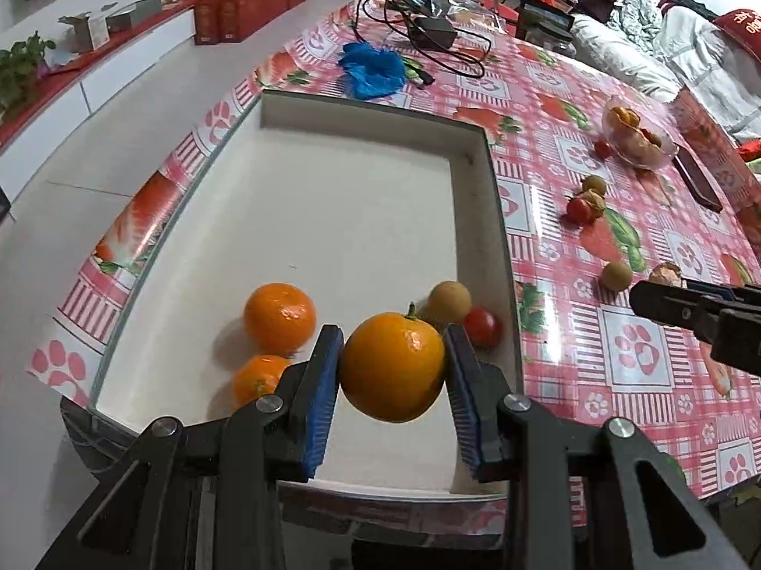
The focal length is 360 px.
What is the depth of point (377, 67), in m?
0.402
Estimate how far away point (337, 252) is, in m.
0.234
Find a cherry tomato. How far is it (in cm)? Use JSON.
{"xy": [485, 330], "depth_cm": 19.2}
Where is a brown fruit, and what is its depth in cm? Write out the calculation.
Position in the image: (450, 299)
Edges: (442, 323), (456, 281)
Size in the image = sqrt((456 - 442)^2 + (323 - 281)^2) = 44 px
True size: about 2.5 cm
Distance from the camera = focal length * true size / size in the image = 360 * 2.5 / 44 = 20.5 cm
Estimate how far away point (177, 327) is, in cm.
18.1
